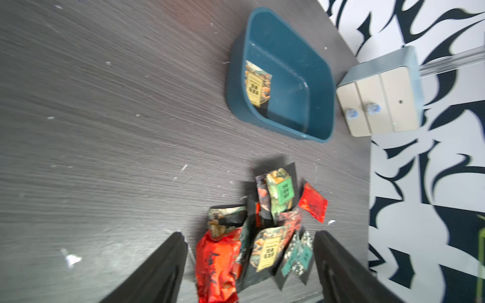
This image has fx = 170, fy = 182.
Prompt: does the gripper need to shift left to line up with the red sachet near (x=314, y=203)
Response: no

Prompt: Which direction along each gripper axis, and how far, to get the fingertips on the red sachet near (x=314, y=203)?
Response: right by 15.9 centimeters; down by 19.8 centimeters; forward by 23.2 centimeters

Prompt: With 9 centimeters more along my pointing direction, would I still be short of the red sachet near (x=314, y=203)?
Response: yes

